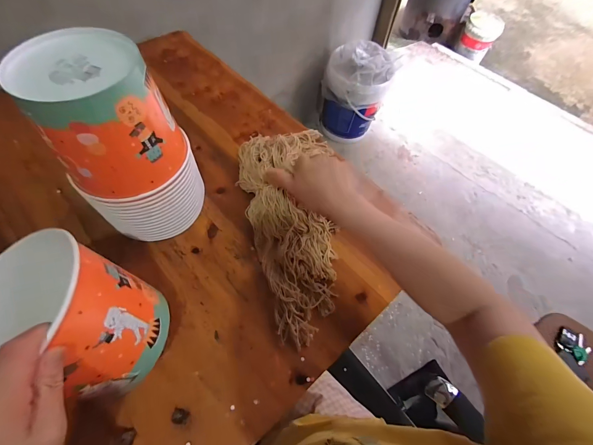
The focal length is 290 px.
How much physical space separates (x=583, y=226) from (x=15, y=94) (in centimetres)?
192.9

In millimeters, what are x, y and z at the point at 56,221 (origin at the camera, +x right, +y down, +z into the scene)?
(-404, -1, 483)

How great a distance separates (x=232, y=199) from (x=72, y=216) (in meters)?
0.272

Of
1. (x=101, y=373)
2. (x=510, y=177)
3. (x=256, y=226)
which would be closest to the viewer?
(x=101, y=373)

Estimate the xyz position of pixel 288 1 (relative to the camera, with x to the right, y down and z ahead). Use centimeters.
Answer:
(-2.9, -78.7, 103.2)

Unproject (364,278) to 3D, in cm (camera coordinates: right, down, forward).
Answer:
(10.9, 9.0, 45.5)

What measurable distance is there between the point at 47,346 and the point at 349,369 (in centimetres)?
55.7

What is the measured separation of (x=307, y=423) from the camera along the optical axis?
1.498 feet

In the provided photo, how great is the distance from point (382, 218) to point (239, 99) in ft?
1.531

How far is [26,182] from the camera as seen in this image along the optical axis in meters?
0.511

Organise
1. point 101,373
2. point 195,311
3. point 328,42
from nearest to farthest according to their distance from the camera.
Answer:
point 101,373 → point 195,311 → point 328,42

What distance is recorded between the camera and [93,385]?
0.890 ft

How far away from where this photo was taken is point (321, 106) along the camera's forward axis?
61.41 inches

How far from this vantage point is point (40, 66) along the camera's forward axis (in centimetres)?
30.6

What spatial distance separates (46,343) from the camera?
0.708 ft

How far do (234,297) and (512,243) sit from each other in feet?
4.595

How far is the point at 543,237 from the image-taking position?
127.4 cm

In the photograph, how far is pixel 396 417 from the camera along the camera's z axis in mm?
587

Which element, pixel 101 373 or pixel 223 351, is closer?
pixel 101 373

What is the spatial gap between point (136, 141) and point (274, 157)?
23.2 centimetres

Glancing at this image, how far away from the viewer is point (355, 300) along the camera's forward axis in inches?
17.34

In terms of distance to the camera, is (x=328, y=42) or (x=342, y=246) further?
(x=328, y=42)

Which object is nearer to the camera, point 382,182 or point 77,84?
point 77,84
